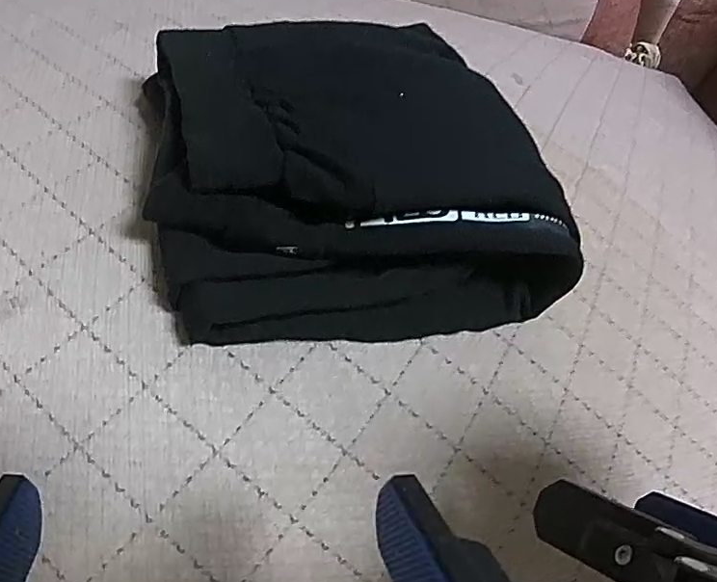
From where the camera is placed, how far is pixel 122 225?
23.4 centimetres

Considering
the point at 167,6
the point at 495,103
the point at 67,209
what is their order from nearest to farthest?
the point at 67,209, the point at 495,103, the point at 167,6

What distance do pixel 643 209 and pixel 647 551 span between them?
1.078 feet

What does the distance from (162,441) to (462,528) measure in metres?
0.11

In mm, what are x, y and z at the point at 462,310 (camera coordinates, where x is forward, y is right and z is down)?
(253, 45, 8)

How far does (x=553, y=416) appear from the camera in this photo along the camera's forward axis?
0.799ft

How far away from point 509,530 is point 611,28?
65.8 centimetres

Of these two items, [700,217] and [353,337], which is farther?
[700,217]

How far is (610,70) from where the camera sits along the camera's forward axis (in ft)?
1.95

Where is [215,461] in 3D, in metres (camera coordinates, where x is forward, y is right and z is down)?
(0.181, -0.045, 0.055)

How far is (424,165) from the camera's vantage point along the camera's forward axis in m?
0.23

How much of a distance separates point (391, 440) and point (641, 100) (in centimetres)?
52.9

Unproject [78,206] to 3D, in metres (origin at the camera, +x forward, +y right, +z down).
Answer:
(0.232, -0.119, -0.038)

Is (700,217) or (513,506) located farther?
(700,217)

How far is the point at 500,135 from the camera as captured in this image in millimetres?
269

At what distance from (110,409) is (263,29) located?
204 millimetres

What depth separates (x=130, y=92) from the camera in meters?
0.30

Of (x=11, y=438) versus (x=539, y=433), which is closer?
(x=11, y=438)

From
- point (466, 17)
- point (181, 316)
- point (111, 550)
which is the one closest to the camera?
point (111, 550)

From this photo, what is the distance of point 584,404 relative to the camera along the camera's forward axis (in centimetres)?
25.5

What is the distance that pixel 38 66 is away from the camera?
29.2 cm

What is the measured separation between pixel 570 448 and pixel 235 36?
9.65 inches

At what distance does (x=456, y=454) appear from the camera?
0.21m
